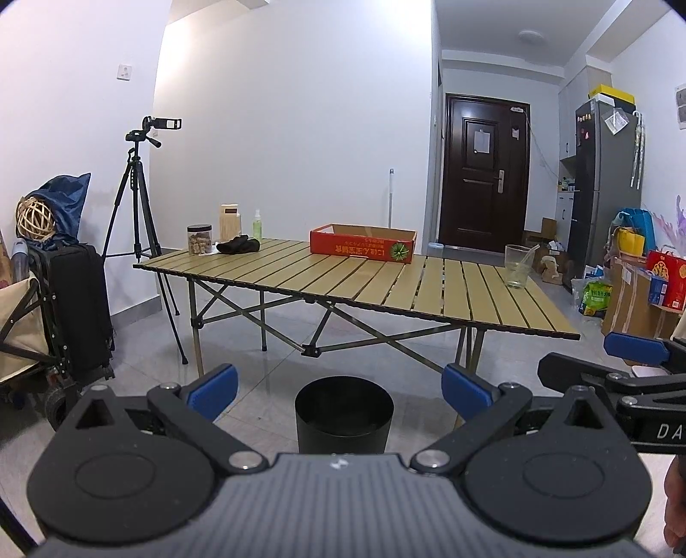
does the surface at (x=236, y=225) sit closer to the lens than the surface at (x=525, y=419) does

nope

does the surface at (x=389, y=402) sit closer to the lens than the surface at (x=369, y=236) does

yep

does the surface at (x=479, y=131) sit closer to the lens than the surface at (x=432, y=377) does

nope

